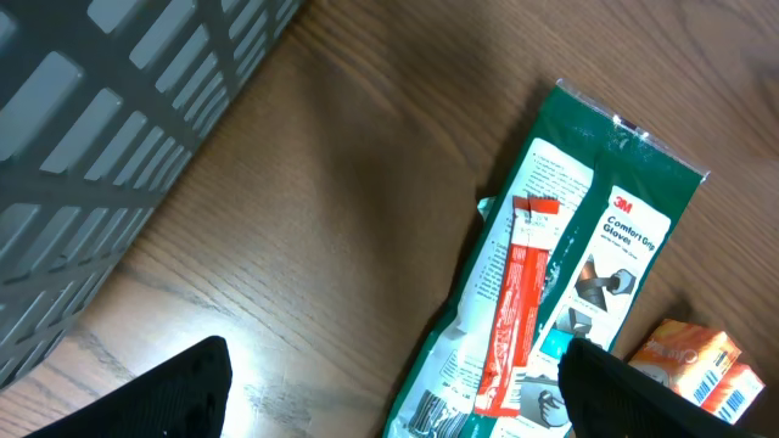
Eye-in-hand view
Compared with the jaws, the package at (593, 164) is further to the right in the image.
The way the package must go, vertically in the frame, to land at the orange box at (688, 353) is down.
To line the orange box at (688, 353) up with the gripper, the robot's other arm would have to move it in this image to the left.
